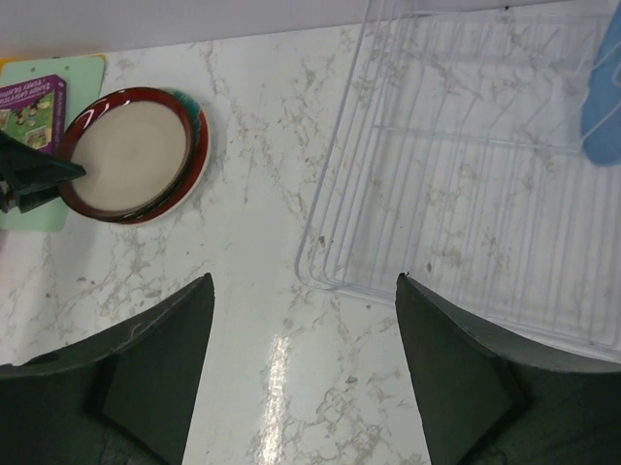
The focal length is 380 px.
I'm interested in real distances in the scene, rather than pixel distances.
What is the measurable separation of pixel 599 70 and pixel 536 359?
1.505 ft

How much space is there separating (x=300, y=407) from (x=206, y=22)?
550mm

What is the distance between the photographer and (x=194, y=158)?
50.9 centimetres

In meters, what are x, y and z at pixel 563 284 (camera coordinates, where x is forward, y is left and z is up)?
(0.385, -0.261, -0.052)

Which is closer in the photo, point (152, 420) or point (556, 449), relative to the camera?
point (556, 449)

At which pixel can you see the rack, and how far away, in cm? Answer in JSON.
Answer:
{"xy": [466, 165], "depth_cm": 44.2}

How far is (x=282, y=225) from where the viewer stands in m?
0.484

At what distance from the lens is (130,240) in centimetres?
54.0

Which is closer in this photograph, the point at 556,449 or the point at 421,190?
the point at 556,449

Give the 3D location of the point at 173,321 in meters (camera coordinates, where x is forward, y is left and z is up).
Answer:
(0.104, 0.037, -0.024)

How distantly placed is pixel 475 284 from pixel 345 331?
0.494 ft

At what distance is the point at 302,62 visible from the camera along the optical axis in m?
0.541

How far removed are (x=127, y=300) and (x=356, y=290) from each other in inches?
12.34

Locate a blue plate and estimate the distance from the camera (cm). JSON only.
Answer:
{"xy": [604, 92], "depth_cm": 37.0}

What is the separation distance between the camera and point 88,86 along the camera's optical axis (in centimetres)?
63.8

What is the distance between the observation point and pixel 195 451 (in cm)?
43.9

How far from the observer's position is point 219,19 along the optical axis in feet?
1.824

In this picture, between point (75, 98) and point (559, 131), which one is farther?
point (75, 98)

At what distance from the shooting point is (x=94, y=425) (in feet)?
0.218
